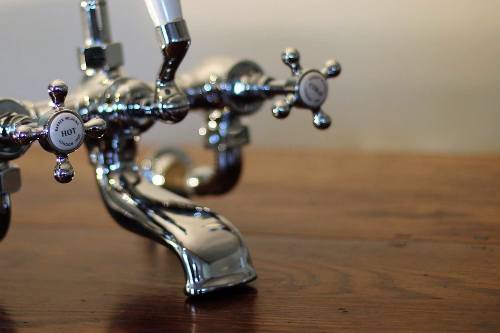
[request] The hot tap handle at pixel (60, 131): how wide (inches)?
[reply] 2.3 inches
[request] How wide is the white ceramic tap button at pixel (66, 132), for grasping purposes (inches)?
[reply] 0.9 inches
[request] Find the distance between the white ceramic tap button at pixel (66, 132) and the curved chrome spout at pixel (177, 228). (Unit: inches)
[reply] 4.7 inches
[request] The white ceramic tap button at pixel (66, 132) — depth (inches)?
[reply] 26.6 inches
